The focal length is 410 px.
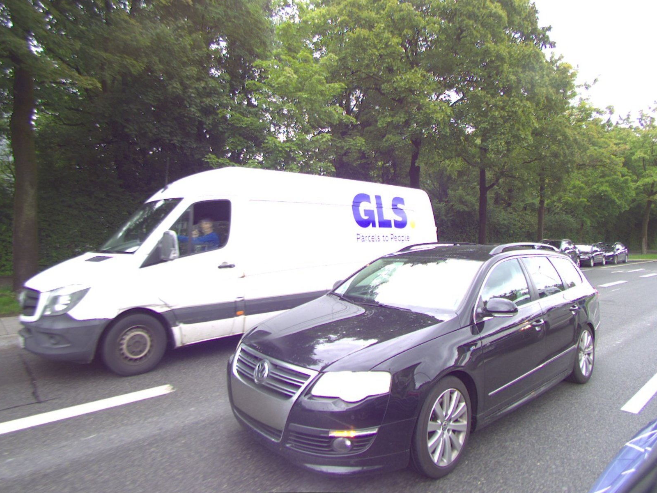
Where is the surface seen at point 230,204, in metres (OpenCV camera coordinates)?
(-1.47, -0.60, 6.04)

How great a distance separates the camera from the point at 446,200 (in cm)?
3597

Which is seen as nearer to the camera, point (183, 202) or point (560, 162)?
point (183, 202)

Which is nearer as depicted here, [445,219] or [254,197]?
[254,197]

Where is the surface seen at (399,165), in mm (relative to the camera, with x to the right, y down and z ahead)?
(5032, -5599, 29292)

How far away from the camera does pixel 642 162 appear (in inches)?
1507

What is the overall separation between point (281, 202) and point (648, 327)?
21.5 ft

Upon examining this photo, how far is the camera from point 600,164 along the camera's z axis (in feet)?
86.7

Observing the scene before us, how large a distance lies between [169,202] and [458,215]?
2779 cm

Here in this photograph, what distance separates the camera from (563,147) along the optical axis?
1953 cm

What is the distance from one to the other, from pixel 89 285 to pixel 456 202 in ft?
94.4

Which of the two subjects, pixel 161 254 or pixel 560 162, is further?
pixel 560 162

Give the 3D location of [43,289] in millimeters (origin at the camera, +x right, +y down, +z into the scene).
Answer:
(-3331, 483, 4632)

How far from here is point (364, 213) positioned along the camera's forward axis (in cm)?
723

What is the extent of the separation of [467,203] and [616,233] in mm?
30723

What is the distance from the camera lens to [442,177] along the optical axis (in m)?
34.0

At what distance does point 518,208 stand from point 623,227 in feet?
72.5

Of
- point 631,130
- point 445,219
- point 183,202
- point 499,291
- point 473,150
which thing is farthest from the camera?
point 631,130

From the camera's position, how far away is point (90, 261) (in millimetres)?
4796

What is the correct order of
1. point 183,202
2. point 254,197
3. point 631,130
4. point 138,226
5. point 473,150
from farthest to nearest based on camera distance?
point 631,130
point 473,150
point 138,226
point 254,197
point 183,202

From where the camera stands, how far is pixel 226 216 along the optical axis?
6162 millimetres

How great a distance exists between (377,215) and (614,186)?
30.6 meters

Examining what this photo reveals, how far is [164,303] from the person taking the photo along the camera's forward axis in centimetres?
477
